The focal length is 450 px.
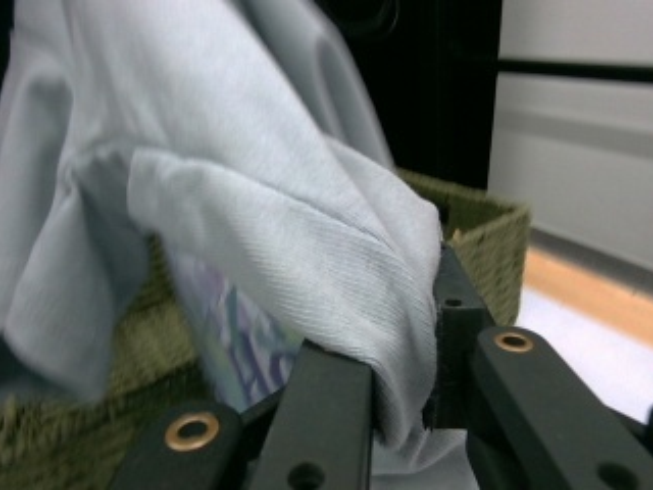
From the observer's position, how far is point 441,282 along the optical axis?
0.088 metres

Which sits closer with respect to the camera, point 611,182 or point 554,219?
point 611,182

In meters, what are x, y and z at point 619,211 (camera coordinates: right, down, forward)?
(0.919, -0.106, 1.312)

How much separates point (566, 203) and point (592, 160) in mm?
175

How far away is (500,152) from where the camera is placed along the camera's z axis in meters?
1.579

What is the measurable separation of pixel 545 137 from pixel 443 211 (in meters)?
1.228

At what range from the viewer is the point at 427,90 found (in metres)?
1.376

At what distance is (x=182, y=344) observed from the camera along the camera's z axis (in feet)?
1.391

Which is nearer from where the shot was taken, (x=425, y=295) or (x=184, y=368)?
(x=425, y=295)

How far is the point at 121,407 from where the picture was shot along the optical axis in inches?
8.53

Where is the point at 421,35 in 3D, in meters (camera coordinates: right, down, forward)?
(0.289, -0.633, 1.317)

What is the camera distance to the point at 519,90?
4.746ft

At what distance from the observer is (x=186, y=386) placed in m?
0.232

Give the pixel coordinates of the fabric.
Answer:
(268,223)

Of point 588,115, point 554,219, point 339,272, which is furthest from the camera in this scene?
point 554,219

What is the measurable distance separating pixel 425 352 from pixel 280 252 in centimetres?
3.2

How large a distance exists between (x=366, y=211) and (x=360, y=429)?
0.042m

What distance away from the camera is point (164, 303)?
19.03 inches
